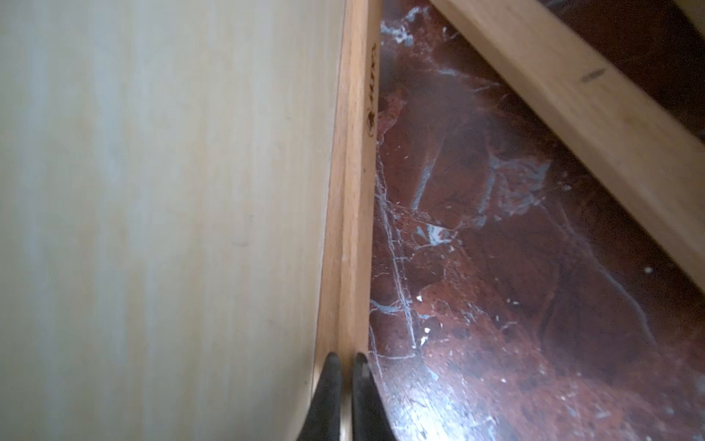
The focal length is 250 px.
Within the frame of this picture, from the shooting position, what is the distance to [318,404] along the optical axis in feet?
0.22

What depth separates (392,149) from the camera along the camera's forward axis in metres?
0.14

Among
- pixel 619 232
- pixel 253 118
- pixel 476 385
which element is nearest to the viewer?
pixel 253 118

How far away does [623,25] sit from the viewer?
0.338 ft

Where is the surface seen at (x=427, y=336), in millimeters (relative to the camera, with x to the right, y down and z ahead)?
(44, 56, 130)

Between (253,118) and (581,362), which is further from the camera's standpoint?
(581,362)

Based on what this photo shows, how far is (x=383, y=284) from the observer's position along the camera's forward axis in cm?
14.1

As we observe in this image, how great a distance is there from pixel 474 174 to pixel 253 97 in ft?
0.35

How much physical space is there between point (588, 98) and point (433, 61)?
7.2 cm

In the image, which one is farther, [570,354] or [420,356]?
[420,356]

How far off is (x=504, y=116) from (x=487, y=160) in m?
0.02

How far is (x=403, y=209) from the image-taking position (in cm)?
13.8

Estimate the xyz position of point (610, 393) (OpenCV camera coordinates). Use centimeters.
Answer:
(10.7, 6.4, 10.0)

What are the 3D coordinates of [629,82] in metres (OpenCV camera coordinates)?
(0.095, -0.043, 0.082)

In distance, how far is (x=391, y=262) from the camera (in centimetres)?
13.9

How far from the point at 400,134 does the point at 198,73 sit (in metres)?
0.11

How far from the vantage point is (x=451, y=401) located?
124mm

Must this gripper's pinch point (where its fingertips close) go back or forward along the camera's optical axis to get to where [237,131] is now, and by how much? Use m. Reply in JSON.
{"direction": "back", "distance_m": 0.031}

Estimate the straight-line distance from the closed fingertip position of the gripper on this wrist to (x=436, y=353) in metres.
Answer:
0.06

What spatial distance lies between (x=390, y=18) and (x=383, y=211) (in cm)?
10.5

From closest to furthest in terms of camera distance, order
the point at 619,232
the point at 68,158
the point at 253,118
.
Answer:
the point at 68,158 → the point at 253,118 → the point at 619,232

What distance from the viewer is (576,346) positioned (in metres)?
0.10

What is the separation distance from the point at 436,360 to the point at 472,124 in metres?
0.11

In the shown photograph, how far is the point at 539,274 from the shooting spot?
0.11 meters

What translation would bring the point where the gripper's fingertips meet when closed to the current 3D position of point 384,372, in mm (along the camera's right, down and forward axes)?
(22, 28, 44)

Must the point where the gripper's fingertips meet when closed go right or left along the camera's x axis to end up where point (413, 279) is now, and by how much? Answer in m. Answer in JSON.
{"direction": "right", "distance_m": 0.037}
